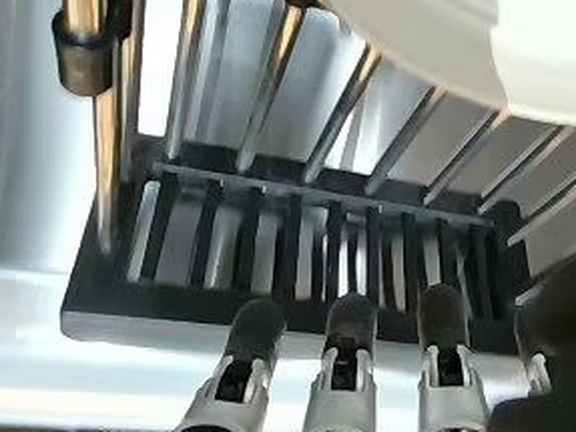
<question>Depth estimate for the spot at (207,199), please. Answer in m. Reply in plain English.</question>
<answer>The spot at (207,199) has a depth from the camera of 0.252 meters.</answer>
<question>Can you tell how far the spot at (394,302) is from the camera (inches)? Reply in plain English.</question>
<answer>The camera is separated from the spot at (394,302) by 10.4 inches.</answer>
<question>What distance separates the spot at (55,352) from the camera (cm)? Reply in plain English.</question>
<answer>The camera is separated from the spot at (55,352) by 25.3 centimeters.</answer>
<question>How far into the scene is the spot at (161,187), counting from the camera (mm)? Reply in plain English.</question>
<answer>The distance from the camera to the spot at (161,187) is 248 millimeters.</answer>
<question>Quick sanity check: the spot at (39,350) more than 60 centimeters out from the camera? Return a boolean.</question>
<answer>False</answer>
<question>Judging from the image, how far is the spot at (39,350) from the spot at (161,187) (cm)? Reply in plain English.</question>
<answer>Between the spot at (39,350) and the spot at (161,187), the distance is 7.4 centimeters.</answer>
